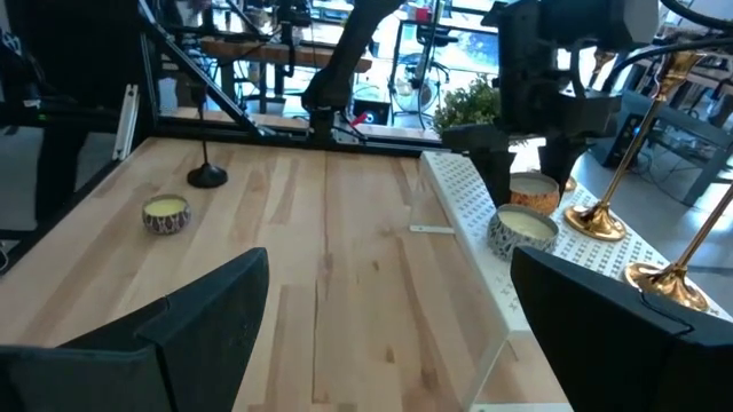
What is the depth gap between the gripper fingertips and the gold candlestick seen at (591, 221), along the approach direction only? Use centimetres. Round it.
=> 29 cm
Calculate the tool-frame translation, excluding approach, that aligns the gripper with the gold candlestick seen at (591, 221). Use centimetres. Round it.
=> 24 cm to the right, 11 cm down
